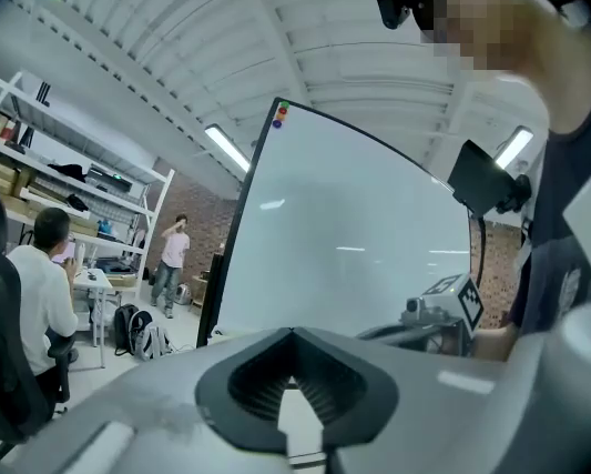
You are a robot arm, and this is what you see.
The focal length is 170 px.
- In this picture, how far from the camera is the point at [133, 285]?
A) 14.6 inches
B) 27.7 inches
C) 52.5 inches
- C
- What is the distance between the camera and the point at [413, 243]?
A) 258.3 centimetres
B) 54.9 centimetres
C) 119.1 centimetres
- B
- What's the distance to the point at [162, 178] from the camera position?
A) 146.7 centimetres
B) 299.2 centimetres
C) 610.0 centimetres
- A
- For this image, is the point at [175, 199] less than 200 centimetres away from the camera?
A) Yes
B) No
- B
